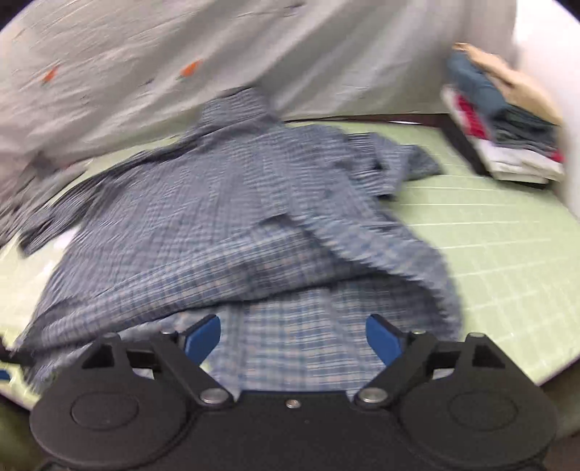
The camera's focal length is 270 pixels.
Is the spot at pixel 377,259 more in the foreground than the spot at pixel 349,54? Write 1 for yes and 0 for no.

1

Is the spot at pixel 94,108 more in the foreground than the spot at pixel 93,225? Write 1 for yes and 0 for no.

0

Is the spot at pixel 163,179 more in the foreground than the spot at pixel 363,212? Write 1 for yes and 0 for no.

0

Tell me the distance from the camera to the spot at pixel 82,263. Measure in mm.

~318 millimeters

What's the distance between the spot at pixel 363,212 and the spot at pixel 94,108, in mm?

~753 millimeters

